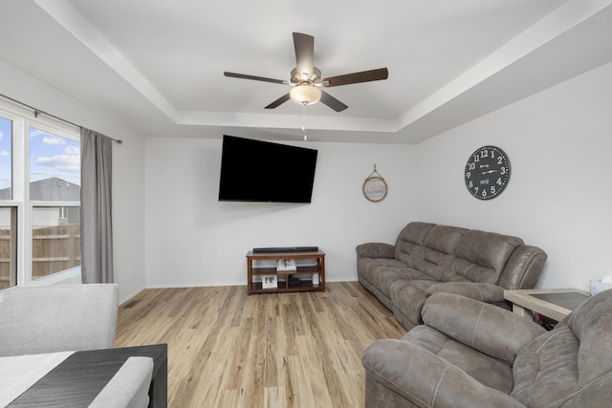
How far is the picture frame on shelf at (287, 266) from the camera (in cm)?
383.0
